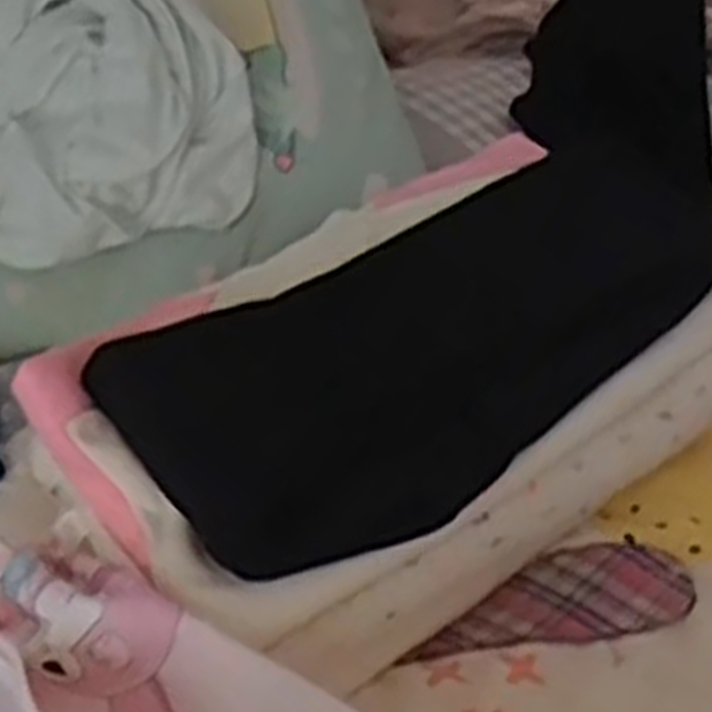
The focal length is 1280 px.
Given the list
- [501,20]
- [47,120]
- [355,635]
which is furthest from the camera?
[501,20]

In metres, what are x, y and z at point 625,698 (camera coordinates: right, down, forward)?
(0.127, 0.161, 0.591)

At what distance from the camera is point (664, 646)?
0.603m

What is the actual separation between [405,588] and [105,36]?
1.241ft

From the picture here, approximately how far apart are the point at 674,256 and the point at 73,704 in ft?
1.193

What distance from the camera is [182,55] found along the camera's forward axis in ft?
2.467

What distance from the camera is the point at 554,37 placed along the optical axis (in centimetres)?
94.1

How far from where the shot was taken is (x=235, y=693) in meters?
0.524

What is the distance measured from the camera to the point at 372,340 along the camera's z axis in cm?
60.6

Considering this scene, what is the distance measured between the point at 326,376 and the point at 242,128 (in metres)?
0.235

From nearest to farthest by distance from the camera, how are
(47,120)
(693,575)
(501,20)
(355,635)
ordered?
(355,635), (693,575), (47,120), (501,20)

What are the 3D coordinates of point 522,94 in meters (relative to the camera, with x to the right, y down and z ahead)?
(0.121, -0.189, 0.919)

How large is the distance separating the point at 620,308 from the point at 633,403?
4.9cm

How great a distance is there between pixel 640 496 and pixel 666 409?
5.7 centimetres

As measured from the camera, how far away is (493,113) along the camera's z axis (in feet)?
2.965

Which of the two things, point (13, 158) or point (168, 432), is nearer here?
point (168, 432)

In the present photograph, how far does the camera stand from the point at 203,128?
763mm

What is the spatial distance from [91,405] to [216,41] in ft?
0.875

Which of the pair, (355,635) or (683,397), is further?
(683,397)

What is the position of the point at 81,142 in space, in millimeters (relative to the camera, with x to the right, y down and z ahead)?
(-156, -121, 740)

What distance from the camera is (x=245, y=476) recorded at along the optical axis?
22.27 inches

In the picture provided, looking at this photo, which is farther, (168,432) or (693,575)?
(693,575)

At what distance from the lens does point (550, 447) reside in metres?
0.612
